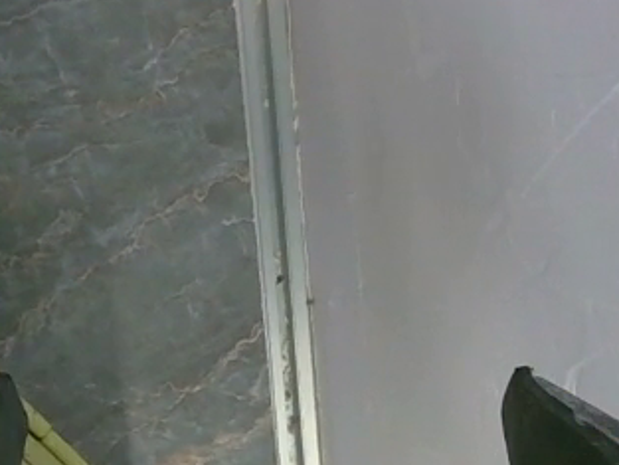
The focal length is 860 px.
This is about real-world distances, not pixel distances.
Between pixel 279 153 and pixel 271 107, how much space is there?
2.4cm

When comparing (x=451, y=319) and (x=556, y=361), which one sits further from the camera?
(x=451, y=319)

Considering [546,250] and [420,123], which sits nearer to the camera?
[546,250]

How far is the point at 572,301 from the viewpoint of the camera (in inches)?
11.34

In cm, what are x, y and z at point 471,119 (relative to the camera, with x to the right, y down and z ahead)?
(5.9, -4.1, 32.2)

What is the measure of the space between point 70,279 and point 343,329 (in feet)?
0.438

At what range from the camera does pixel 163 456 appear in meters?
0.369

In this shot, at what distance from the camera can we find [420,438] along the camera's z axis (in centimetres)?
36.7

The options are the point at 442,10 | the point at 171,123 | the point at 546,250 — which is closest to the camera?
the point at 546,250

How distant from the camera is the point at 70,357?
1.144 ft

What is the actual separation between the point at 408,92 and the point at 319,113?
65mm

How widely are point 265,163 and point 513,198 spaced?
0.429 ft

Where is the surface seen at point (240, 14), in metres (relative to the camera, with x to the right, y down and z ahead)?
(-0.031, -0.096, 0.389)

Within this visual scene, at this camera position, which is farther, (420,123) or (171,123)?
(171,123)

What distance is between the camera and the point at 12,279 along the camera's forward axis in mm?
337

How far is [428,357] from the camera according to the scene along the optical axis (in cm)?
35.8

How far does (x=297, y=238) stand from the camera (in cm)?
42.7

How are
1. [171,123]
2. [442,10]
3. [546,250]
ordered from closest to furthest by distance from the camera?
[546,250]
[442,10]
[171,123]

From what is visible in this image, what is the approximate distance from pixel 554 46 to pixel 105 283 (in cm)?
19.7

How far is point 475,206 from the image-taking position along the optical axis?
0.325 metres

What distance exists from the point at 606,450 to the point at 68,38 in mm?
297

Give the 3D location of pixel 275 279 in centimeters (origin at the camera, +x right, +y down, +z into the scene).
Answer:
(-1.6, 2.3, 39.9)

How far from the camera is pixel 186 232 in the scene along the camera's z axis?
1.229 feet
